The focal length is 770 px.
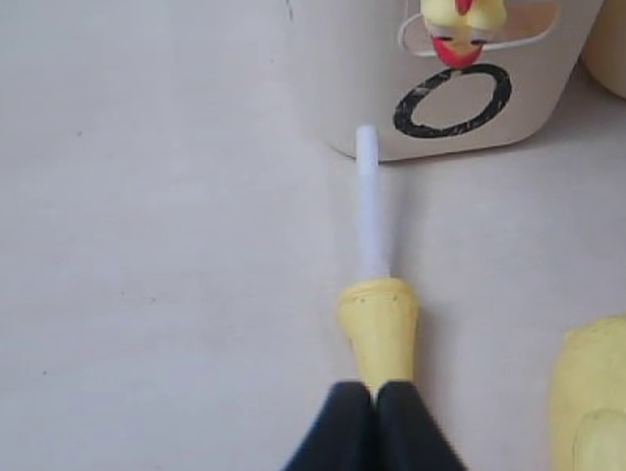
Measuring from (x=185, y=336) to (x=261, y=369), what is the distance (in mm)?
42

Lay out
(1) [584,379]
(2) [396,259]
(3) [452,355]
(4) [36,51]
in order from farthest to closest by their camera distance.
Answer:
(4) [36,51] > (2) [396,259] > (3) [452,355] > (1) [584,379]

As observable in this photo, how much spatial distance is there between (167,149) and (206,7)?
0.425 feet

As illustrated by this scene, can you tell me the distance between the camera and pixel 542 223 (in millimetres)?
431

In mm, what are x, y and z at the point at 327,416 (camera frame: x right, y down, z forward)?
(2, 24, 103)

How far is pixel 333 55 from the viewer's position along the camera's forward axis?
15.16 inches

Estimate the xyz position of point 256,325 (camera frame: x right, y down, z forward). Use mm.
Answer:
(-29, 46, 396)

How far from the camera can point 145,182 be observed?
0.449 meters

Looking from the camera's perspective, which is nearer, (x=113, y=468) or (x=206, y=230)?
(x=113, y=468)

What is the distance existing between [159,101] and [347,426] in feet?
1.357

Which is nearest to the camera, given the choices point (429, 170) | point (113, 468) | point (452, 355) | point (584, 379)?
point (584, 379)

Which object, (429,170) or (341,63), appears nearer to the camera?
(341,63)

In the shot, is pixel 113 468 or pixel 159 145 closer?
pixel 113 468

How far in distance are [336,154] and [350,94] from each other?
2.56 inches

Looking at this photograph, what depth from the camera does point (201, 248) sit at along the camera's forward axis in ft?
1.388

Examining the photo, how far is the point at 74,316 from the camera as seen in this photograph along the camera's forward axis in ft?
1.314

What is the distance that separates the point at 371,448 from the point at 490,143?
1.238 ft

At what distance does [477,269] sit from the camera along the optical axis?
41.5 centimetres

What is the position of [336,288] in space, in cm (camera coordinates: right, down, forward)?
(1.3, 2.8, 40.8)

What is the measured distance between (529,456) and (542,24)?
208 millimetres

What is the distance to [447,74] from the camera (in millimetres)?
384

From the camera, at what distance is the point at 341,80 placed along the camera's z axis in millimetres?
396

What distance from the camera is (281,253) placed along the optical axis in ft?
1.383
